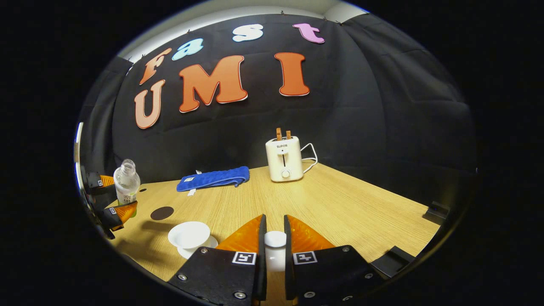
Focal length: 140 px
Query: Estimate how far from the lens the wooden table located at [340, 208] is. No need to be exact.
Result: 0.27 meters.
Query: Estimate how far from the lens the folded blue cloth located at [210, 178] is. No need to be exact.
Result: 0.56 meters.
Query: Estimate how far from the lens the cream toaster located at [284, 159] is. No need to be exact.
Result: 0.48 meters.
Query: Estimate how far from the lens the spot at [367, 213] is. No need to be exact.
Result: 0.21 meters.
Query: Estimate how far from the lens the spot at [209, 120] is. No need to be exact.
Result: 0.63 meters.
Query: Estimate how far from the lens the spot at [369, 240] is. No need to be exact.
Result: 0.14 meters.
